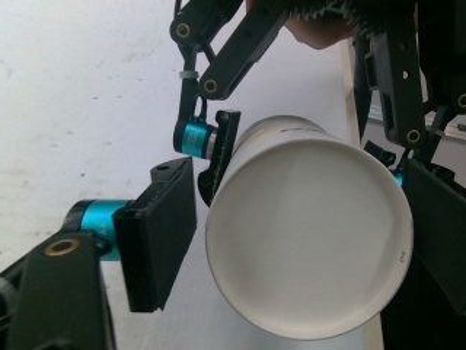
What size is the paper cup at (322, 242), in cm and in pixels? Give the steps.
Real size ≈ 5.0 cm
Edge pixels: (219, 191), (401, 282)
Size in the image = √((401 - 219)² + (282 - 191)²) = 203 px
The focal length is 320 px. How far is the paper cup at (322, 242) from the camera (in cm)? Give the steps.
Depth = focal length · real size / size in the image = 320 · 5.0 / 203 = 7.9 cm
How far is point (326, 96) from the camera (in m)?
0.31
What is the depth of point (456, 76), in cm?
11.8
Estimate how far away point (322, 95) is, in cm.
31.1
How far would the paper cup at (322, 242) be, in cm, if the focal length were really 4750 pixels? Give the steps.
Depth = focal length · real size / size in the image = 4750 · 5.0 / 203 = 117.0 cm
